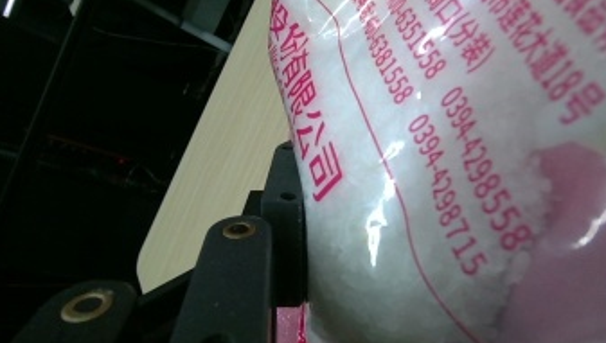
What's nearer the camera in this picture, point (259, 87) or point (103, 27)? Reply in plain English.
Answer:
Point (259, 87) is the nearer one.
Determine whether point (90, 74) is positioned farther from the camera than point (333, 88). Yes or no?
Answer:
yes
For this image, is the camera closer to point (234, 135) or not, when compared with point (69, 198)? Yes or no?
Answer:
yes
